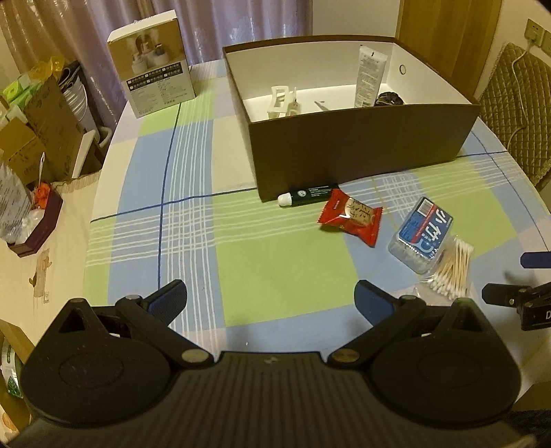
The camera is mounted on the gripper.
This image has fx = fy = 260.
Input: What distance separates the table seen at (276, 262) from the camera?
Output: Roughly 0.276 meters.
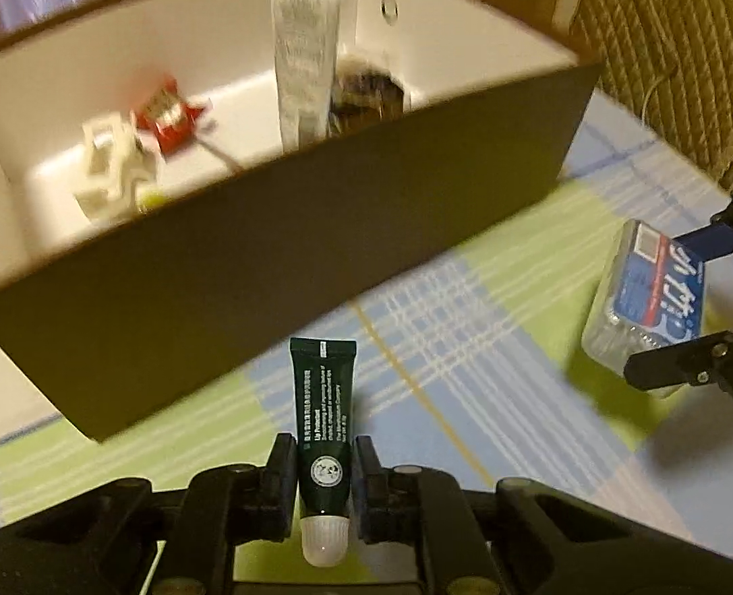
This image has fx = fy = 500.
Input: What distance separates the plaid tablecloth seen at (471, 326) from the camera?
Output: Roughly 0.276 meters.
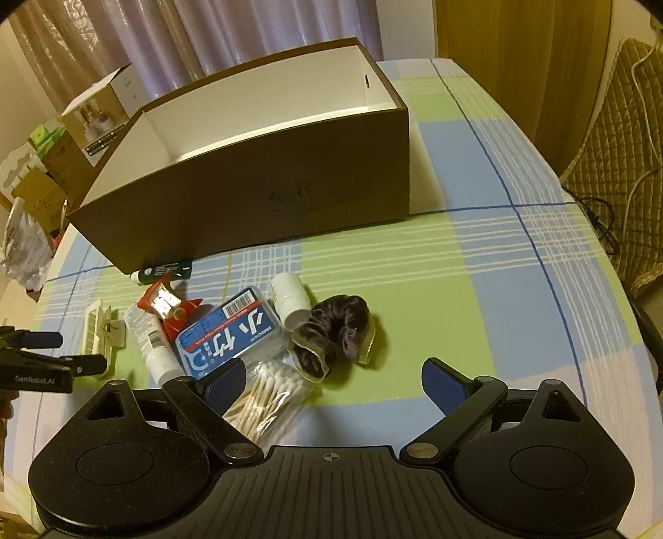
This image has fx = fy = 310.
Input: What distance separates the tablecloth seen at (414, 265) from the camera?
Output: Roughly 0.262 meters.
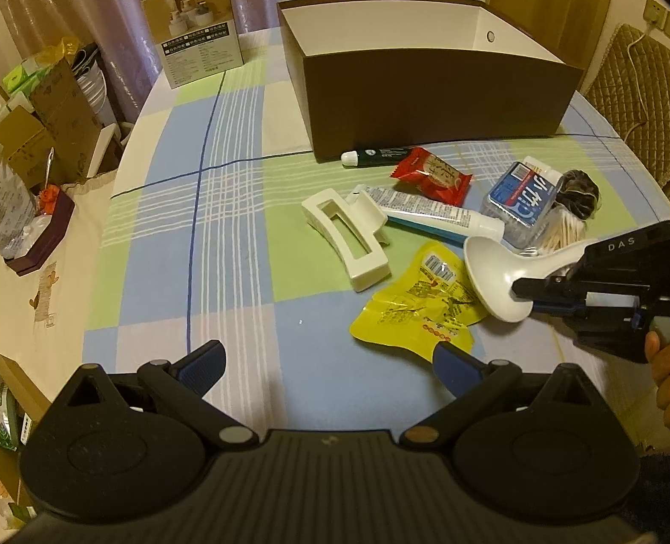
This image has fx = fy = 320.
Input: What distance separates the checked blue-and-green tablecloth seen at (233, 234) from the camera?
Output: Roughly 0.276 meters.
